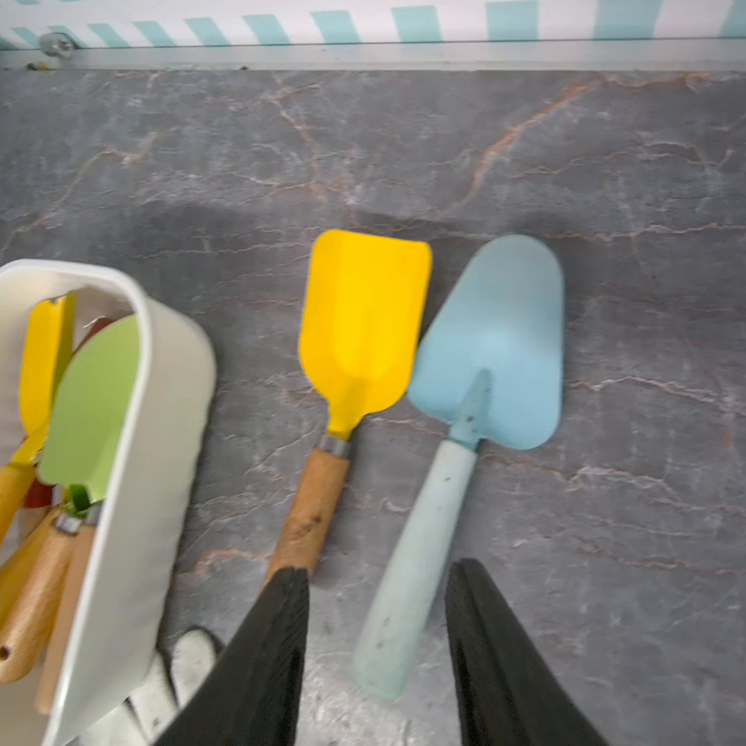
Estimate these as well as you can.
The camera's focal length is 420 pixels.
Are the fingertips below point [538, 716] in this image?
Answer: No.
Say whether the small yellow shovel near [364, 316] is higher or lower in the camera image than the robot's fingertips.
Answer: The small yellow shovel near [364, 316] is higher in the camera image.
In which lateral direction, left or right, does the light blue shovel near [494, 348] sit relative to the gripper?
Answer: Right, I think.
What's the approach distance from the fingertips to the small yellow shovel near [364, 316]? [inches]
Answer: I'd say 5.9 inches.
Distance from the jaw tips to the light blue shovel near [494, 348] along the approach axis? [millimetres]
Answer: It's 122 millimetres.
